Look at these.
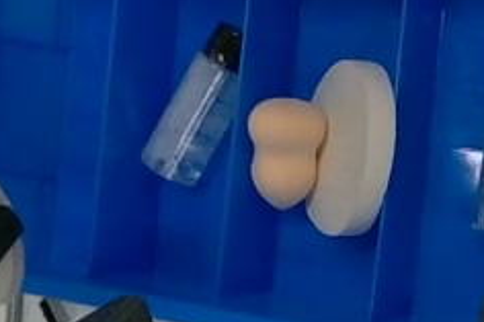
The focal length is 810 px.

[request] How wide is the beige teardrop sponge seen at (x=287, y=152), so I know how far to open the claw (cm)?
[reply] 3.3 centimetres
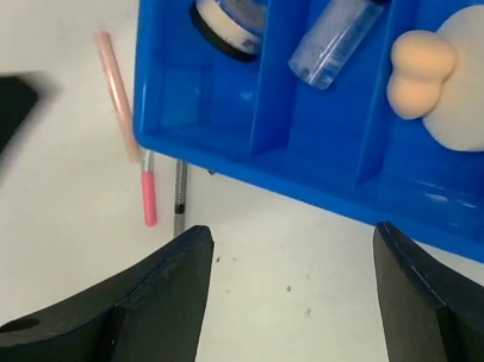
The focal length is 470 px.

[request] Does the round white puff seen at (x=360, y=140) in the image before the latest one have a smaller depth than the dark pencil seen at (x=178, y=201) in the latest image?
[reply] yes
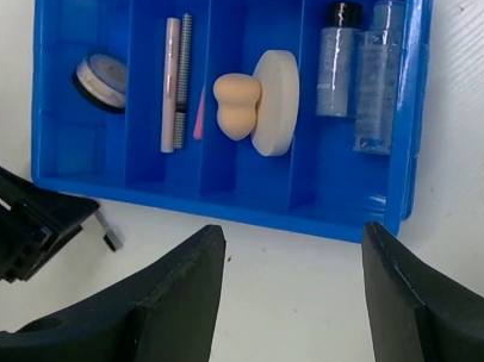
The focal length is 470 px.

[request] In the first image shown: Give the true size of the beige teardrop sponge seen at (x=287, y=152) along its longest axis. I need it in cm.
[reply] 5.5 centimetres
